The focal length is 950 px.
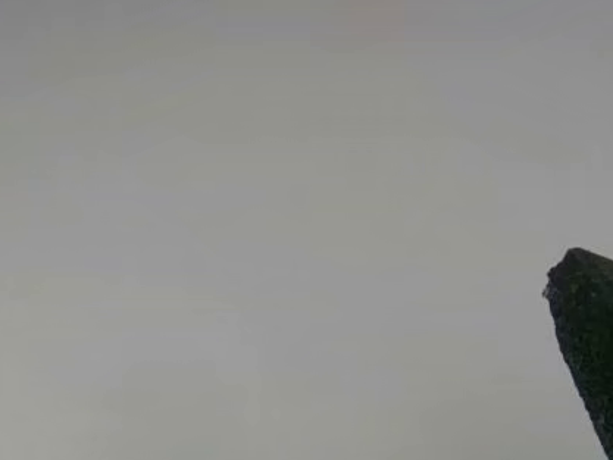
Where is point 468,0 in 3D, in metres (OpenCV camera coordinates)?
(0.074, -0.109, 0.493)

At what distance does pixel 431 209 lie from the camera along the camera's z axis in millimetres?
361

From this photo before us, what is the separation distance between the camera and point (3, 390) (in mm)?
289

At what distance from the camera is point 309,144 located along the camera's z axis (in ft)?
1.304

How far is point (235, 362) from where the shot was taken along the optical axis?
0.300 m

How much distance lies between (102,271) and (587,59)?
235 millimetres

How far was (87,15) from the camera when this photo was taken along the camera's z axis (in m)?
0.499

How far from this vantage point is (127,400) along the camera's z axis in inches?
11.28

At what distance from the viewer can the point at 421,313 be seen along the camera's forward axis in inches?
12.48

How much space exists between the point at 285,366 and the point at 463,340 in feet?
0.182

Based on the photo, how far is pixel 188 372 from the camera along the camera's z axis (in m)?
0.296

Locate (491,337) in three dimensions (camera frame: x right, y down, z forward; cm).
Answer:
(5.5, 3.4, 30.8)

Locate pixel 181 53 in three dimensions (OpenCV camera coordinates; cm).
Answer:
(-6.2, -8.4, 46.1)

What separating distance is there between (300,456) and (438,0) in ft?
0.955

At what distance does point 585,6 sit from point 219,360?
279mm

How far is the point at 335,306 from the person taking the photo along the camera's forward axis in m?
0.320
